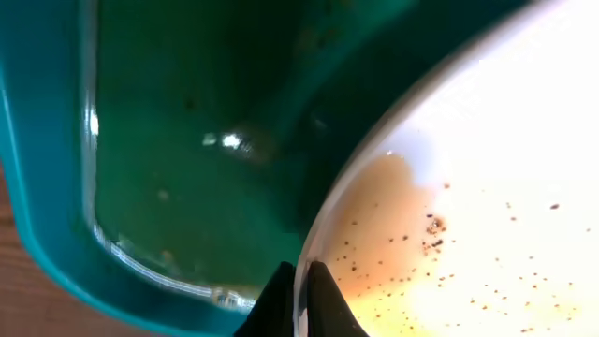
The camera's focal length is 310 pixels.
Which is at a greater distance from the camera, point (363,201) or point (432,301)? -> point (432,301)
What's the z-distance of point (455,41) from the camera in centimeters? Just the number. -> 8.0
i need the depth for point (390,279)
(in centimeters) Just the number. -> 11.5
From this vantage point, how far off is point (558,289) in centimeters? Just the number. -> 11.9
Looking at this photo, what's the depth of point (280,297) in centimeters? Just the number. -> 7.0
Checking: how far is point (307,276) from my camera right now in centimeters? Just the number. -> 8.6
